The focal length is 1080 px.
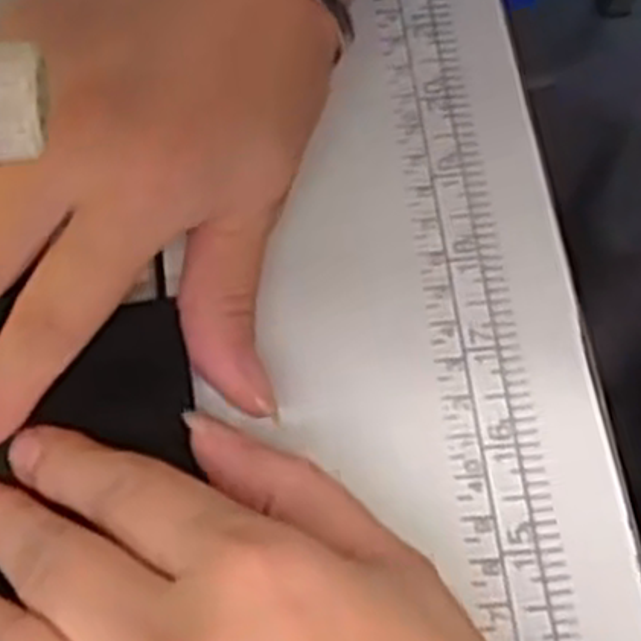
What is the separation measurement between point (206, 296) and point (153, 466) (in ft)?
0.152

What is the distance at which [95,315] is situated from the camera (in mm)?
259

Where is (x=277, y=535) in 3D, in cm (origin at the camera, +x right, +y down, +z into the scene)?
(-0.9, 4.2, 22.7)

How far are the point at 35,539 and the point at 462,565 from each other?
0.106 metres

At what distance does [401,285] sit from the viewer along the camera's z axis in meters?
0.306

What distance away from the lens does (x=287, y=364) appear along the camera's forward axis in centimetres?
29.6

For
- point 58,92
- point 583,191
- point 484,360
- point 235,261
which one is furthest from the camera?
point 583,191

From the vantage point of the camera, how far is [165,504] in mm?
237

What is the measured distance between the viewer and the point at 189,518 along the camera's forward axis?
0.763ft

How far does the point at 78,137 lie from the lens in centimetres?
24.4

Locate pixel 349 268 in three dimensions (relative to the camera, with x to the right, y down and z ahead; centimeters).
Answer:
(0.8, -1.5, 30.5)

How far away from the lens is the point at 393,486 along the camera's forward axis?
0.959 ft

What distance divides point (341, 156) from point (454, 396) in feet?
0.243

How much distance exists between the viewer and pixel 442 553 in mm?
288

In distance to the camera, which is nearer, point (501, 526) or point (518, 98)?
point (501, 526)

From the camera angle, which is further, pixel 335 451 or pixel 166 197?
pixel 335 451

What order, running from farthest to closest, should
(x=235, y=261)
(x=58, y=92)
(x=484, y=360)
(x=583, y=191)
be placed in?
(x=583, y=191) > (x=484, y=360) > (x=235, y=261) > (x=58, y=92)

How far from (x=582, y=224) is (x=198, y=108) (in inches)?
10.53

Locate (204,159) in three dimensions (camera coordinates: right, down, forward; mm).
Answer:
(-27, -38, 252)

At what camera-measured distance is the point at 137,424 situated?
0.934 feet

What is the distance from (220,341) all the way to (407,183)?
8.0 cm

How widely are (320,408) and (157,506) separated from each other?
0.069 meters
